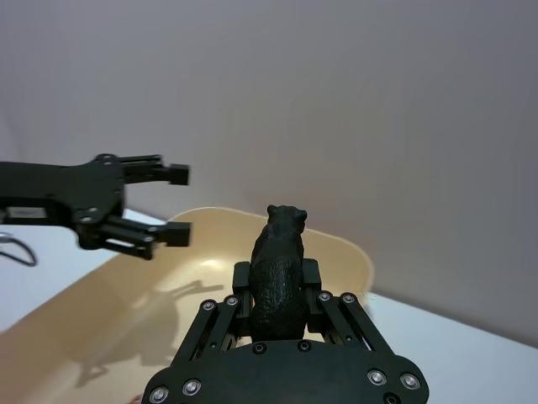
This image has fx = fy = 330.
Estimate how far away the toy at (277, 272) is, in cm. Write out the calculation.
True span ~ 2.6 cm
Endpoints: (249, 273), (302, 272)
Span in pixels = sqrt((302 - 249)**2 + (273 - 272)**2) = 53 px
Distance = focal length * true span / span in pixels = 330 * 2.6 / 53 = 16.2 cm
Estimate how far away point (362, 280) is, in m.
0.335
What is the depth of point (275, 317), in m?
0.144
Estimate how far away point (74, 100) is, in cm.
53.4
